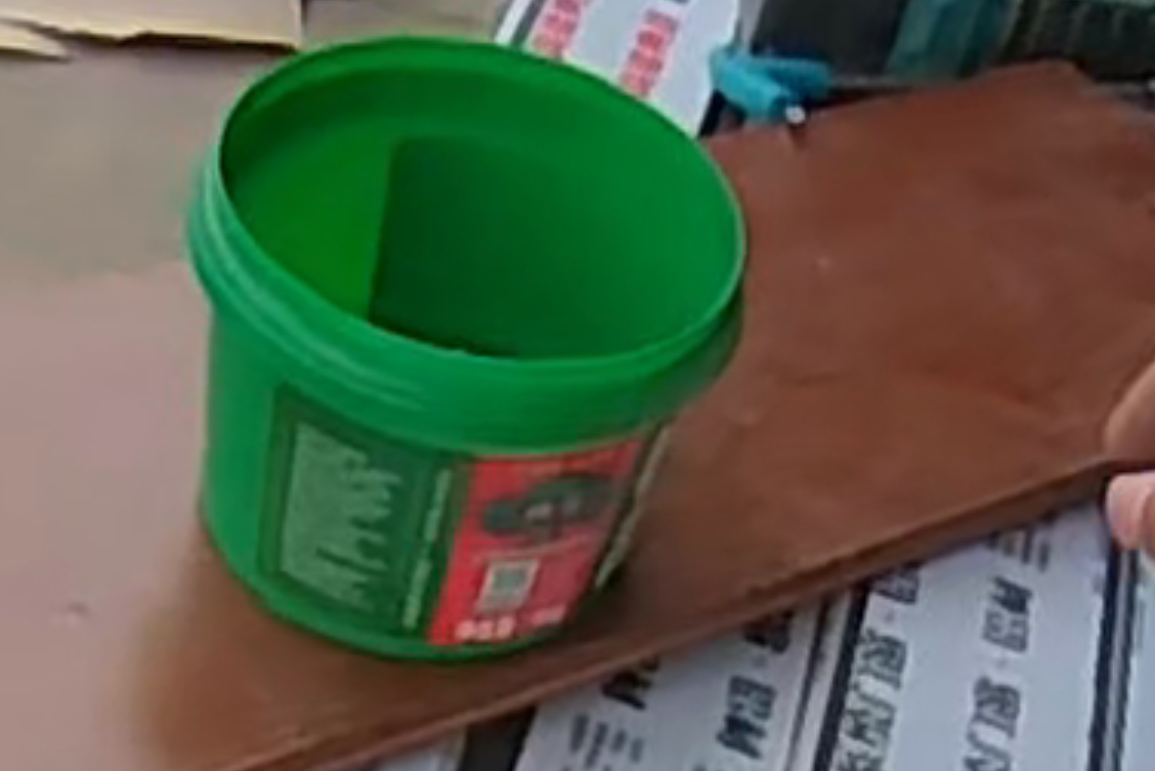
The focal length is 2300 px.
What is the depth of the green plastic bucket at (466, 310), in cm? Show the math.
Endpoints: (462, 38), (462, 661)
Real size ≈ 15.7 cm
Apparent size = 661 − 38 = 623 px
Depth = focal length × real size ÷ apparent size = 2300 × 15.7 ÷ 623 = 58.0 cm
